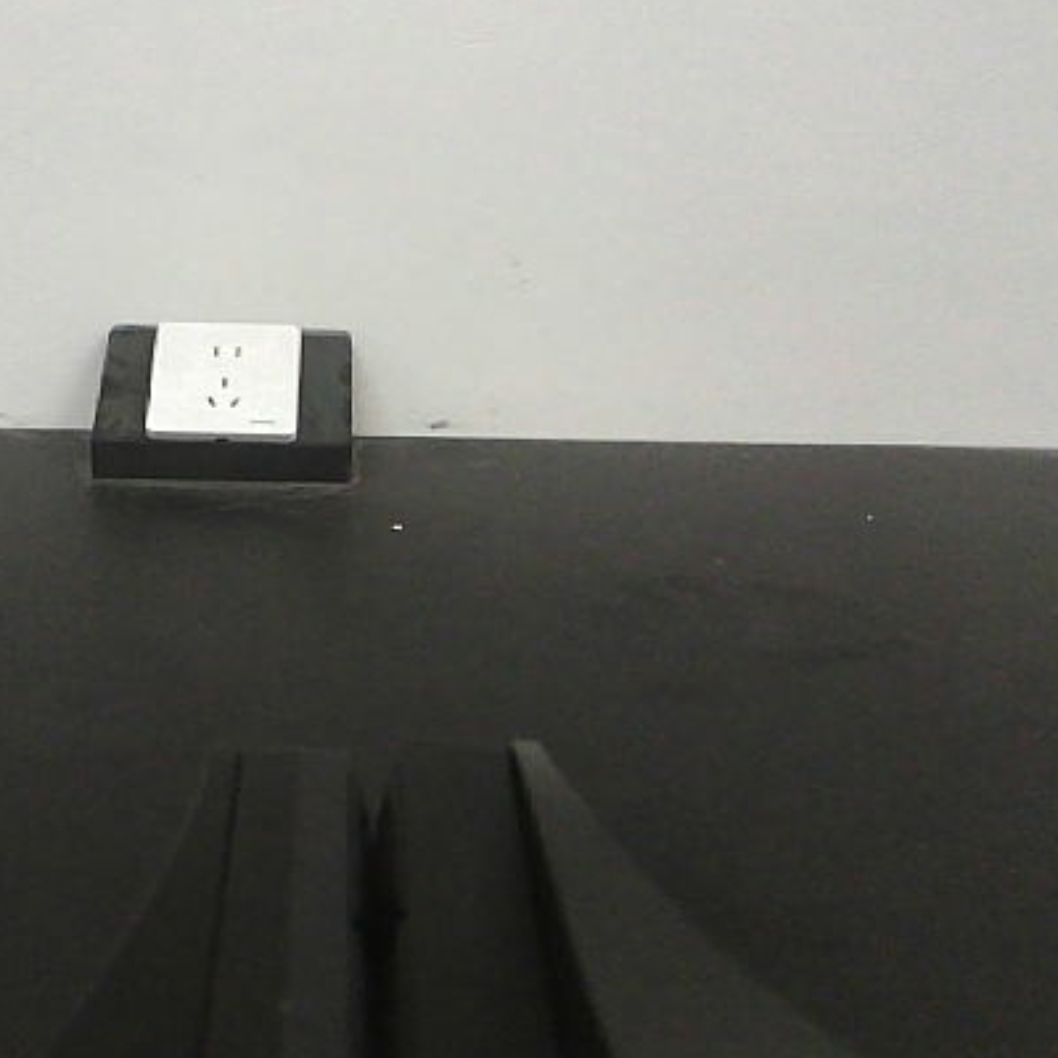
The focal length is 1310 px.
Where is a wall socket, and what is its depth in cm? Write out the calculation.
Location: (223, 376)
Edges: (152, 382), (300, 382)
Span in the image = 300 − 152 = 148 px
True span ≈ 8.5 cm
Depth = focal length × true span ÷ span in the image = 1310 × 8.5 ÷ 148 = 75.2 cm
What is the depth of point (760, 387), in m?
0.821
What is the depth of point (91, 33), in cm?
74.5
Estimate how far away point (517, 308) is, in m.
0.802
